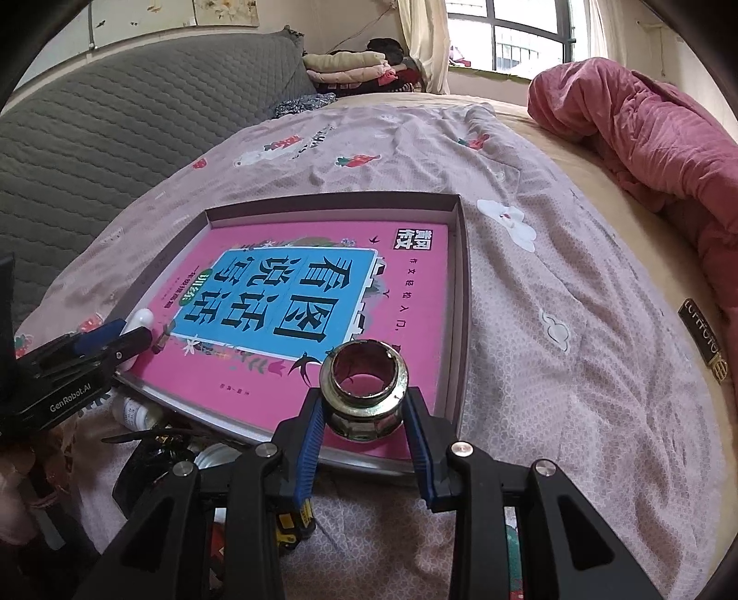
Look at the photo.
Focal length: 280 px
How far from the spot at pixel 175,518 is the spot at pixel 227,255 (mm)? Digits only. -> 271
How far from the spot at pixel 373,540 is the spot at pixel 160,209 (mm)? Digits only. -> 602
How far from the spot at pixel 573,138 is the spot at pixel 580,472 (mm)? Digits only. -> 874
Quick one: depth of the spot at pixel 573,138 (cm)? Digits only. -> 51.2
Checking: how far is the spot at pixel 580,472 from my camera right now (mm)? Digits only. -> 100
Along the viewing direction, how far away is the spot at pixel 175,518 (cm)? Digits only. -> 4.4
